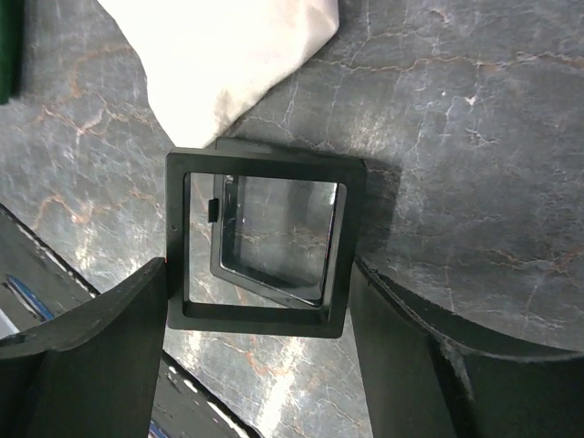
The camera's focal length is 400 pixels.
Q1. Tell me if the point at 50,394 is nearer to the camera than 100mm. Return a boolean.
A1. true

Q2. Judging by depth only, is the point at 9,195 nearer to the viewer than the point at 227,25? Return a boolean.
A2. false

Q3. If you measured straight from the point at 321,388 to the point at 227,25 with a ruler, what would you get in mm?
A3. Straight line: 171mm.

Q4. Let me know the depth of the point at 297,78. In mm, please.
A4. The point at 297,78 sits about 163mm away.

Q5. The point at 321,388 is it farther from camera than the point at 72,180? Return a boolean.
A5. false

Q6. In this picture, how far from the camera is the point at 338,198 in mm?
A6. It's 141mm away.

